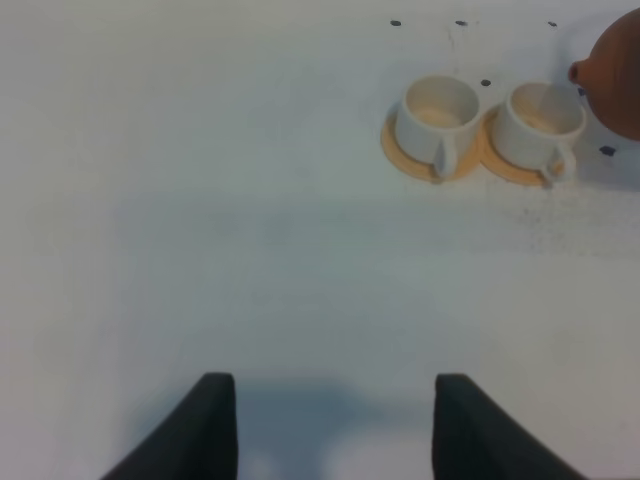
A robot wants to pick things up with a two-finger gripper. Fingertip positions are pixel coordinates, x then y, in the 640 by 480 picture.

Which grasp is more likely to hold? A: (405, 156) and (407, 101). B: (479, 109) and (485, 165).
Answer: B

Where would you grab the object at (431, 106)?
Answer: [[493, 102], [514, 176]]

